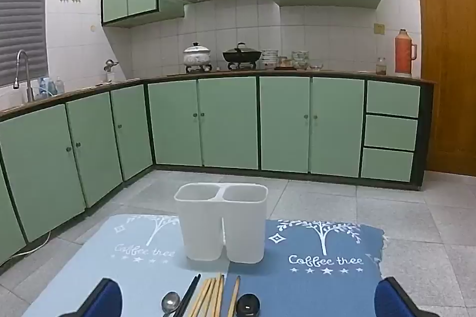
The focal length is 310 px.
Operator: Which way, up or down in the image, would the white two-compartment utensil holder at [212, 211] have to slide to end up at the metal spoon at [171, 301]?
Robot: down
Operator: Is the white two-compartment utensil holder at [212, 211] narrow enough to fit in a gripper that opens to 0.2 m?
Robot: yep
Operator: Against the black spoon at [249, 303], is the metal spoon at [171, 301] positioned right or left in this shot?
Robot: left
Operator: Picture-wise, does getting the black spoon at [249, 303] to the white two-compartment utensil holder at [212, 211] require moving it down or up?
Robot: up
